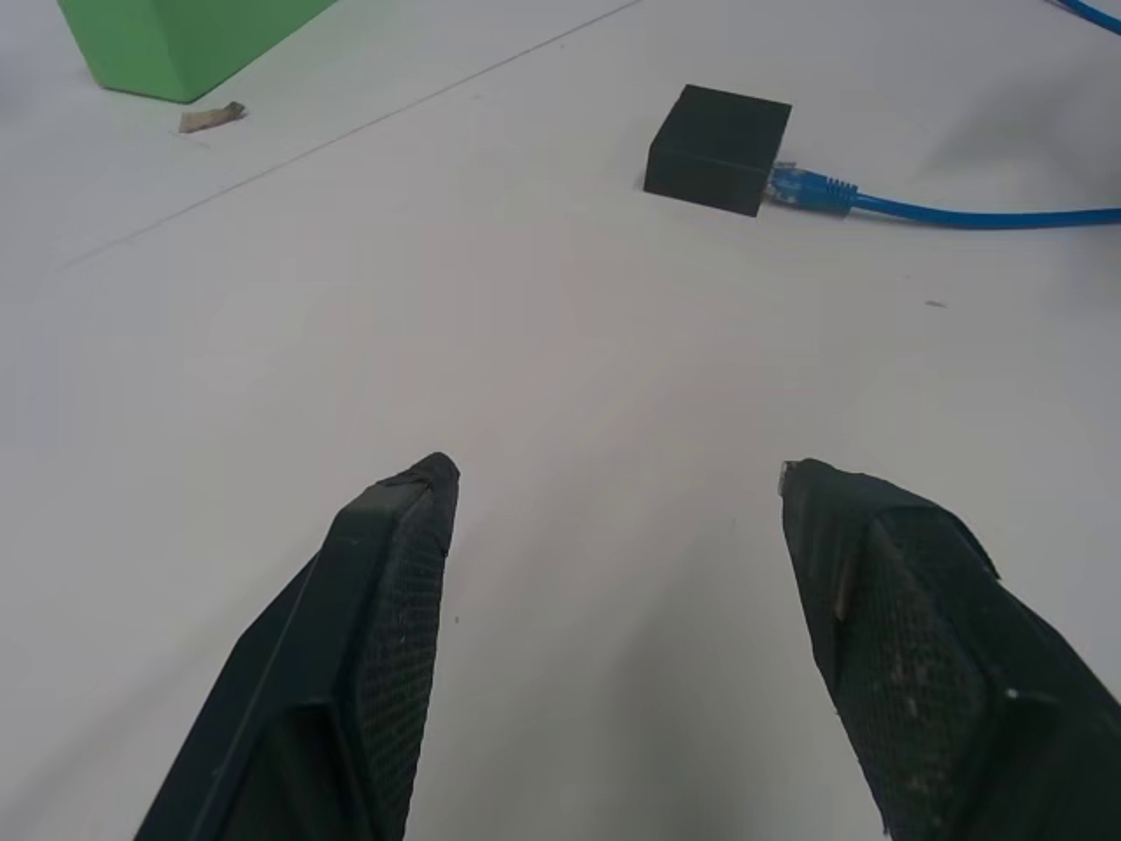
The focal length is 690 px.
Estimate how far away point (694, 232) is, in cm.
24.1
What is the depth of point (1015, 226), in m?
0.241
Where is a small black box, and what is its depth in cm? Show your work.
Pixel: (713, 149)
Endpoints: (659, 134), (773, 161)
Size in the image = sqrt((773 - 659)**2 + (161 - 134)**2) = 117 px
Real size ~ 4.2 cm
Depth = focal length * real size / size in the image = 690 * 4.2 / 117 = 24.8 cm
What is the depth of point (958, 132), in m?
0.284
